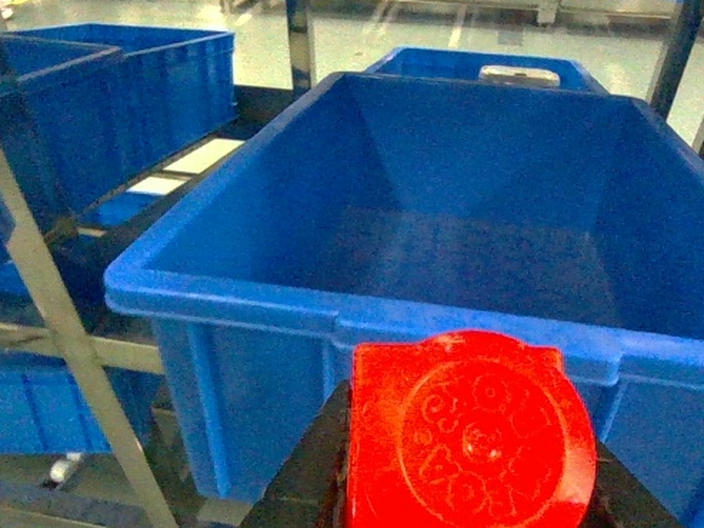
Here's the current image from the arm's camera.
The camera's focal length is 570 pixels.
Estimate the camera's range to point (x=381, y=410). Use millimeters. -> Approximately 74 millimeters.
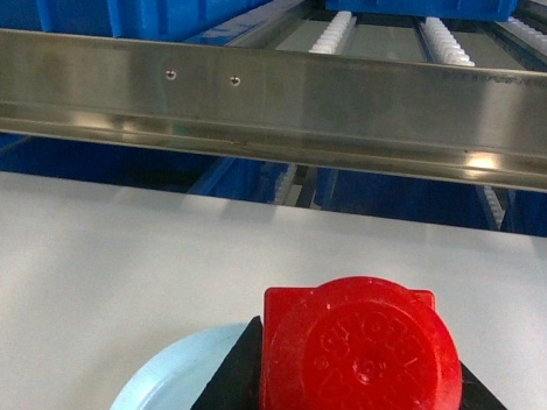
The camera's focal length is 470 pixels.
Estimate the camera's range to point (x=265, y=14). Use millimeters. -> Approximately 587 millimeters.
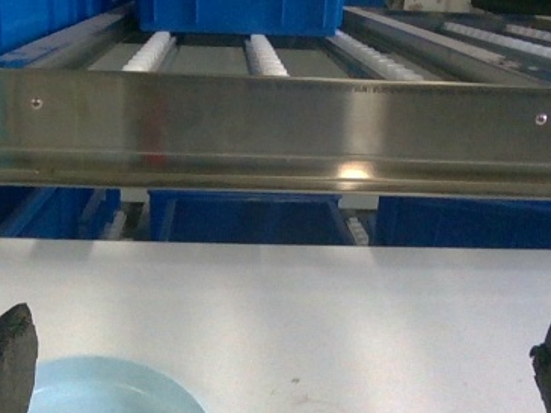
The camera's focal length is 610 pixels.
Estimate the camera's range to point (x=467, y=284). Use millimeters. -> Approximately 574 millimeters.
